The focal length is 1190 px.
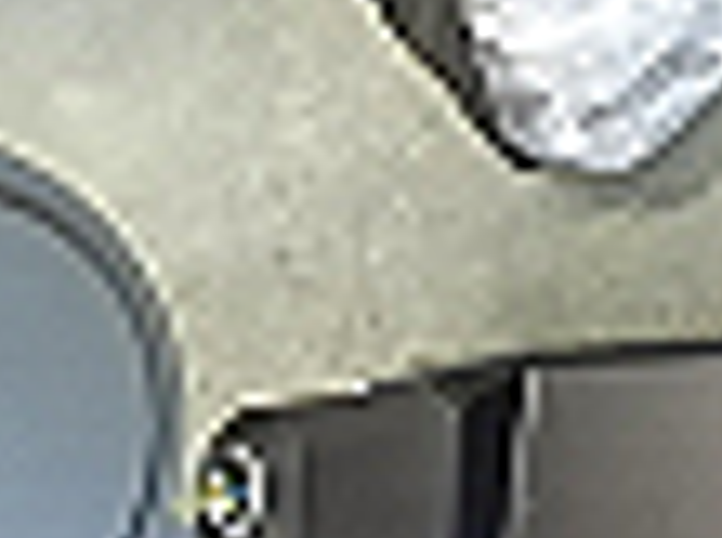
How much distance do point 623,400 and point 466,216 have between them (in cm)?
40.0

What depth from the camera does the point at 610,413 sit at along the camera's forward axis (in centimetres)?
60.4

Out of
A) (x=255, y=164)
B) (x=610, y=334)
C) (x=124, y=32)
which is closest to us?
(x=610, y=334)

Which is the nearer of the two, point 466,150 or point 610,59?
point 610,59

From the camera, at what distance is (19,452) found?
0.995ft

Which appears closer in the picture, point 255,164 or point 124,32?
point 255,164

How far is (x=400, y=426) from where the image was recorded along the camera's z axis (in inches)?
25.82

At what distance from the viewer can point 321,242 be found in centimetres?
111.6

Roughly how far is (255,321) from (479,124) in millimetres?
414

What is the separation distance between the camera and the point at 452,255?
38.99 inches

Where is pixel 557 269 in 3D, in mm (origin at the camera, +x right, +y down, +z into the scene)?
(151, 0, 906)

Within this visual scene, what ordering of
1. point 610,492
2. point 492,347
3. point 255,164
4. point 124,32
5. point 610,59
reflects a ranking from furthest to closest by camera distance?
point 124,32 → point 255,164 → point 492,347 → point 610,59 → point 610,492

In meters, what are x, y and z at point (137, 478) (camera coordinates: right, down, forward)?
(-0.054, 0.053, 0.319)

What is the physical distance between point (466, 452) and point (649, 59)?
0.295 m

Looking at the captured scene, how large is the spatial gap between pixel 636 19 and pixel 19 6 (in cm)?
101.7

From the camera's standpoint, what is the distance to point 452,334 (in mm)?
987

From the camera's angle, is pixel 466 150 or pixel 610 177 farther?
pixel 466 150

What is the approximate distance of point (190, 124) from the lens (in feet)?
4.208

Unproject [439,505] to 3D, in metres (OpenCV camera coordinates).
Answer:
(0.042, 0.123, 0.622)

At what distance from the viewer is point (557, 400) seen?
63.1 centimetres

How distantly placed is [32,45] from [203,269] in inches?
17.44

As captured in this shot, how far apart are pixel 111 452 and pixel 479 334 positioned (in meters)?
0.667

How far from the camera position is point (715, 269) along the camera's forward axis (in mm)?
801
